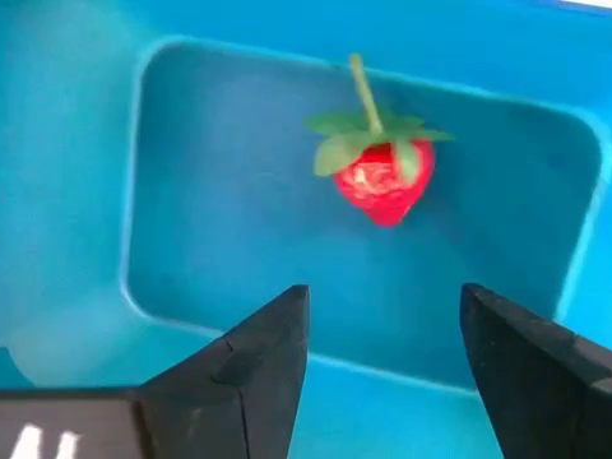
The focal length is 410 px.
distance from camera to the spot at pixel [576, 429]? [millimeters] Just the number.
56
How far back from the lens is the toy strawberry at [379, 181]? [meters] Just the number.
0.127
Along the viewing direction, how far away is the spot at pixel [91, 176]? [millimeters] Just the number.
146
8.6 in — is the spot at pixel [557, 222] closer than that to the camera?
yes
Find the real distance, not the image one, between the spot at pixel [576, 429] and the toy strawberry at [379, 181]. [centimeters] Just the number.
8.5
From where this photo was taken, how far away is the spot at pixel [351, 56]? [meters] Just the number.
0.134
